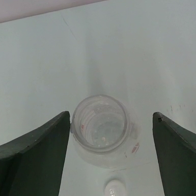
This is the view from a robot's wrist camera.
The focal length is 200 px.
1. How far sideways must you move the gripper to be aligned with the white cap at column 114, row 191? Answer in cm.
right by 0.5 centimeters
